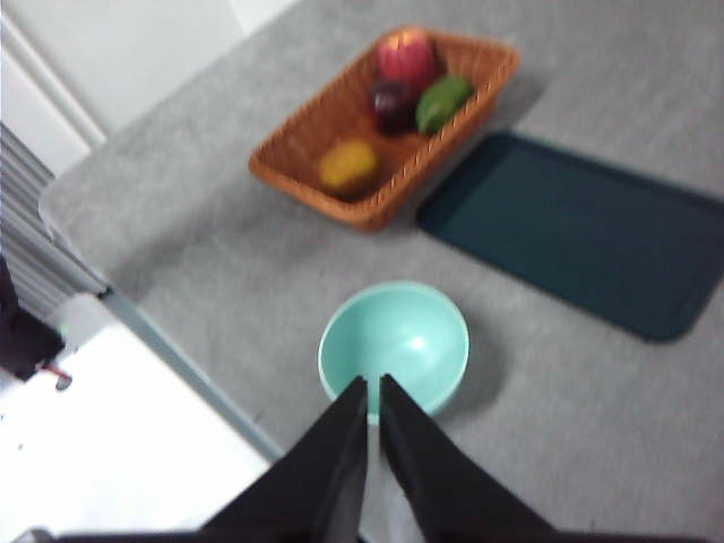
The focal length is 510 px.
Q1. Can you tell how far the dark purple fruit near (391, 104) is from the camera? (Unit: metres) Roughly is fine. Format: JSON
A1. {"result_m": 0.56}

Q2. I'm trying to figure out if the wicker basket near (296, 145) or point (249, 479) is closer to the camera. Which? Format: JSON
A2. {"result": "point (249, 479)"}

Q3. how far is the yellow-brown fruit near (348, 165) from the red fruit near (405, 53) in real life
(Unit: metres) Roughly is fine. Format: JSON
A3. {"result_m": 0.16}

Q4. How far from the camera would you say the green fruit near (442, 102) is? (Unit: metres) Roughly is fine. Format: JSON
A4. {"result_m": 0.55}

